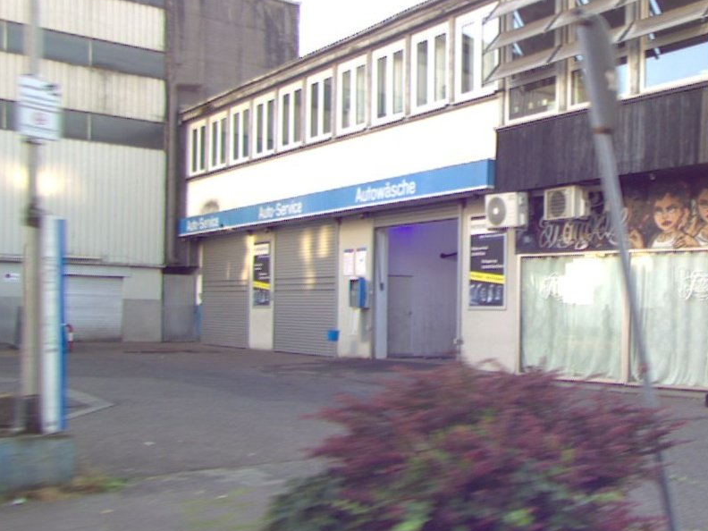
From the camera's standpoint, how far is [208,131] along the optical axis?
89.4ft

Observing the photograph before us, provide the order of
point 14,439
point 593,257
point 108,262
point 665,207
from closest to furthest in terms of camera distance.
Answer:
1. point 14,439
2. point 665,207
3. point 593,257
4. point 108,262

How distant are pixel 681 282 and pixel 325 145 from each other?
10.0 meters

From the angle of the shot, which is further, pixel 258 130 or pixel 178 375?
pixel 258 130

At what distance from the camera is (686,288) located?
542 inches

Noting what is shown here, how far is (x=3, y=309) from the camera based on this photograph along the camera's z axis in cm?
2580

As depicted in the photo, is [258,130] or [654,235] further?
[258,130]

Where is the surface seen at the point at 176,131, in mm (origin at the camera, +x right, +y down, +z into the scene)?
(-5325, -3909, 28445)

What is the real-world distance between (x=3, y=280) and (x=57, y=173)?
10.6 ft

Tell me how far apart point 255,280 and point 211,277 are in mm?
3042

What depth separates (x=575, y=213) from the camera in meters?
14.5

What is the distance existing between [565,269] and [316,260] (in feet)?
27.7

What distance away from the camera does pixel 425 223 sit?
21923 millimetres

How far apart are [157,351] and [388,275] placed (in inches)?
246

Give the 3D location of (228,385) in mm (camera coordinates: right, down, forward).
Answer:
(-1863, 1763, 13707)

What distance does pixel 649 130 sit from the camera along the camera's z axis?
13.1 m

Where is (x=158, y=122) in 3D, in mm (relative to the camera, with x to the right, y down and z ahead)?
(-5805, -4160, 28274)

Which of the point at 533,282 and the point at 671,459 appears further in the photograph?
the point at 533,282

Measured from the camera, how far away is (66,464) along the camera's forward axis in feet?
21.5

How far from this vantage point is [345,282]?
21.4 meters

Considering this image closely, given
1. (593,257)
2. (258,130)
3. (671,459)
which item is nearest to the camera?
(671,459)

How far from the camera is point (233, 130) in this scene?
2593 centimetres

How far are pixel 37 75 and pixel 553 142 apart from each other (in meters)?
9.90
